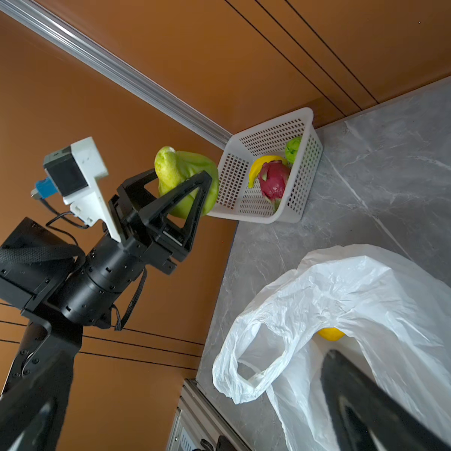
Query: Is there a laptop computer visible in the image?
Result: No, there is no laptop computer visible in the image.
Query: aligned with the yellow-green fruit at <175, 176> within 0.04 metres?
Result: Yes.
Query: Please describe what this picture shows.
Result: A black robotic arm grips a yellow-green item resembling a fruit or vegetable near a perforated basket of colourful produce, with a plastic bag resting on a grey marbled surface.
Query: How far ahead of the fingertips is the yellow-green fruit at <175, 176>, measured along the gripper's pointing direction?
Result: 0.179 metres.
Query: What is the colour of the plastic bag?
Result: The plastic bag is white.
